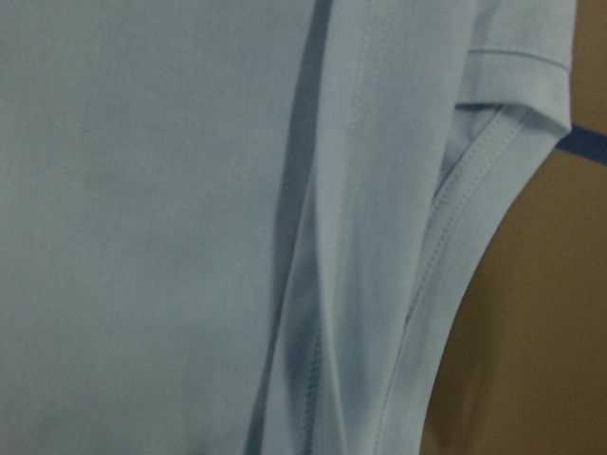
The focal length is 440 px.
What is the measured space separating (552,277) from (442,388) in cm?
5.6

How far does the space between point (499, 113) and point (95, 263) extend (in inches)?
5.42

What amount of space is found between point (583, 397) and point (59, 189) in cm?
19.4

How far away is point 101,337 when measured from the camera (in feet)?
0.439

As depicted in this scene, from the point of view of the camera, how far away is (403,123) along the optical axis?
14.0 centimetres

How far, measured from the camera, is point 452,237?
0.148 meters

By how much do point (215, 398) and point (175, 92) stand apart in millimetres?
97

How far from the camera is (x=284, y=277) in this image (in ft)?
0.463

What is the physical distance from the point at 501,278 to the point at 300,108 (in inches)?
3.57

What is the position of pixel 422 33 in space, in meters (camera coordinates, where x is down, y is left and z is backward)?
(-0.061, -0.037, -0.139)

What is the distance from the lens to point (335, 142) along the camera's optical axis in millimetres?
137

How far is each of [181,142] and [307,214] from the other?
0.146 ft

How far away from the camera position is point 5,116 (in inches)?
4.94

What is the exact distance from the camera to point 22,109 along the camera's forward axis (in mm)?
126

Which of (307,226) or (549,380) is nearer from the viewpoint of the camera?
(307,226)

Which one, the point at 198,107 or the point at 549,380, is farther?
the point at 549,380

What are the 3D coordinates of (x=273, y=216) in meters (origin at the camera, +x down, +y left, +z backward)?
(-0.003, 0.010, -0.139)

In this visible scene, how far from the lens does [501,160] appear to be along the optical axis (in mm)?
148

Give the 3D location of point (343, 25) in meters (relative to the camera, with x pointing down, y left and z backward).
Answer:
(-0.062, -0.012, -0.134)

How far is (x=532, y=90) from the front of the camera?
5.74 inches
